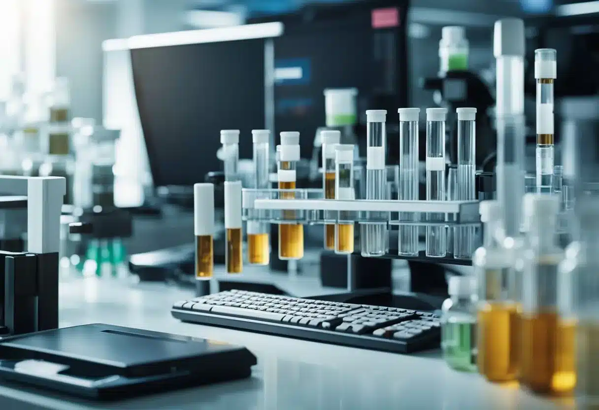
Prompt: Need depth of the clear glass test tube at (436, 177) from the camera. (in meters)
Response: Depth: 1.386 meters.

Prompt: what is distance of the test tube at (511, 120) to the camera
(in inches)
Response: Maybe 45.6 inches.

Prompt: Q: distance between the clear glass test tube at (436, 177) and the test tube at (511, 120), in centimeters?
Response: Just about 23.6 centimeters.

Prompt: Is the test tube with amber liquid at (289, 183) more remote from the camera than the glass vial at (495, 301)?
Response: Yes.

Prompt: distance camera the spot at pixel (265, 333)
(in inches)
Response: It's 54.4 inches away.

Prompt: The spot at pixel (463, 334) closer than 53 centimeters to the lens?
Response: No.

